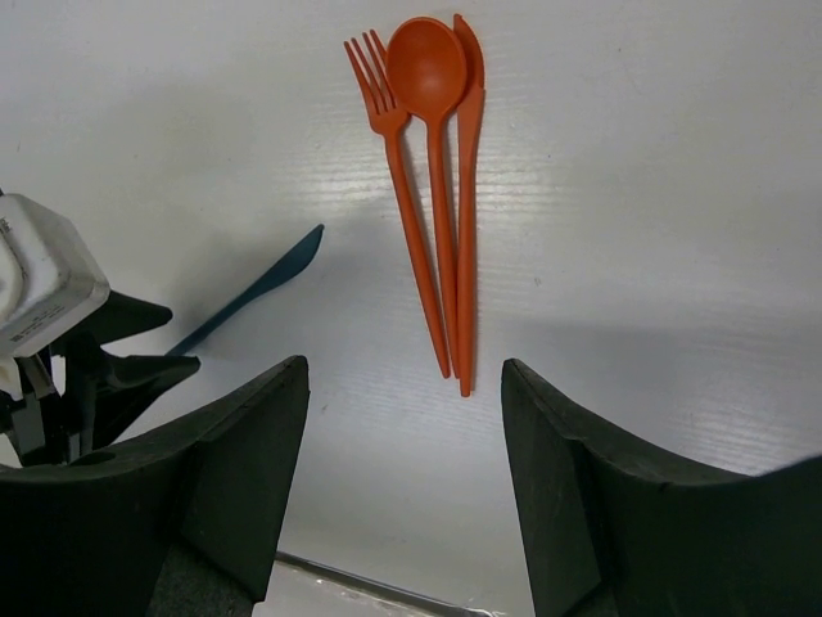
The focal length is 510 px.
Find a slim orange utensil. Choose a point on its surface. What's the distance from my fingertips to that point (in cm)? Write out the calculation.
Where the fingertips would meet: at (402, 369), depth: about 14.9 cm
Slim orange utensil: at (469, 112), depth: about 24.2 cm
Ahead = object depth - fingertip depth = 24.2 - 14.9 = 9.3 cm
Right of the fingertips: about 2.9 cm
Down from the fingertips: about -11.2 cm
Distance = sqrt(ahead^2 + right^2 + down^2) = sqrt(9.3^2 + 2.9^2 + (-11.2)^2) = 14.8 cm
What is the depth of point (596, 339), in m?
0.24
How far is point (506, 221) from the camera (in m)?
0.25
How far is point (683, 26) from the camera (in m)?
0.21
